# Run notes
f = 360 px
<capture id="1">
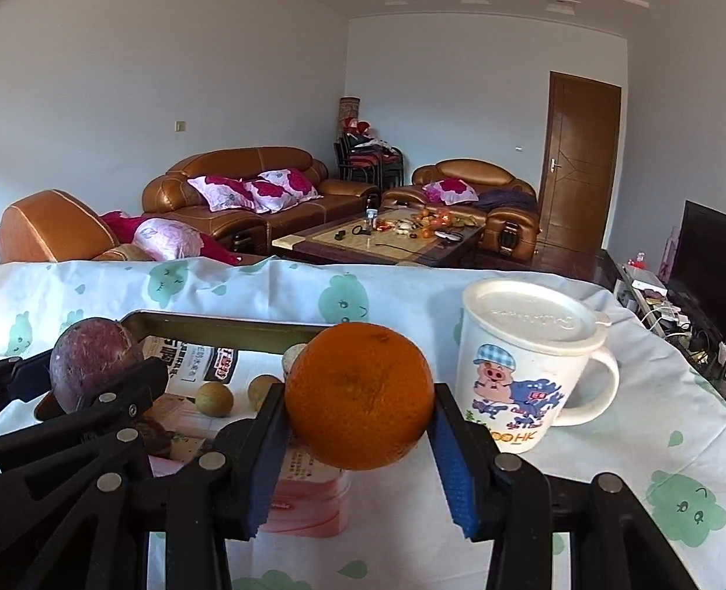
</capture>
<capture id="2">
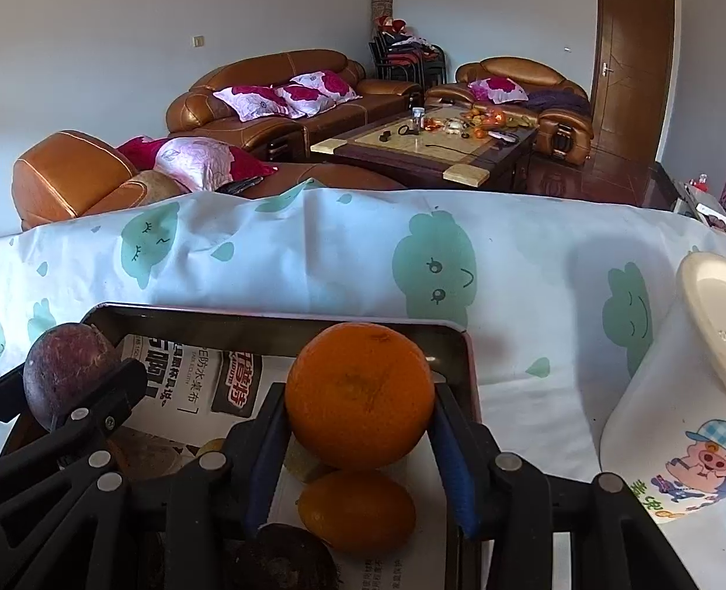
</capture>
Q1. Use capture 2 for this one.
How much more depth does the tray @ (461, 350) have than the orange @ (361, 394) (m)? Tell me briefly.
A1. About 0.05 m further away.

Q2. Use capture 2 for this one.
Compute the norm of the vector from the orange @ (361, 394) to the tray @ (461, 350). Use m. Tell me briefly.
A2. I get 0.06 m.

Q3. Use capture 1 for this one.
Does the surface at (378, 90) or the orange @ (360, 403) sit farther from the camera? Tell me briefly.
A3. The surface at (378, 90) sits farther back.

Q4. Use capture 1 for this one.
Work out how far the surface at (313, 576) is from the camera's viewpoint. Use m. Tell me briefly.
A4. It's about 0.13 m away.

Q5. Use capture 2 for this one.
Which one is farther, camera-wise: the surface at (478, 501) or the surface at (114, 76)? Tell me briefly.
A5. The surface at (114, 76) is further.

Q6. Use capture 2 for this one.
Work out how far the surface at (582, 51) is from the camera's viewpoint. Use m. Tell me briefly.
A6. Close to 2.62 m.

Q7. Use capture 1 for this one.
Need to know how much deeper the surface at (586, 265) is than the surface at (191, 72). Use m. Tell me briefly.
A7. Estimated 1.10 m.

